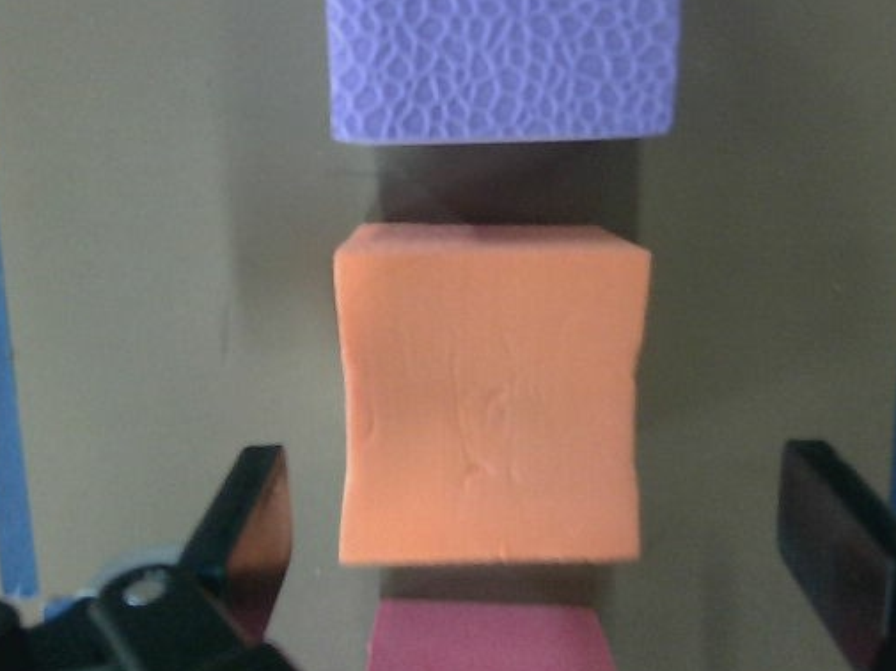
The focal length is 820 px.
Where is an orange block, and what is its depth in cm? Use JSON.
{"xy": [492, 338], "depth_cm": 15.0}
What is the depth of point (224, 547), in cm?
11.0
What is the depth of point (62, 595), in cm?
20.6
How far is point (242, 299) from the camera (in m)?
0.199
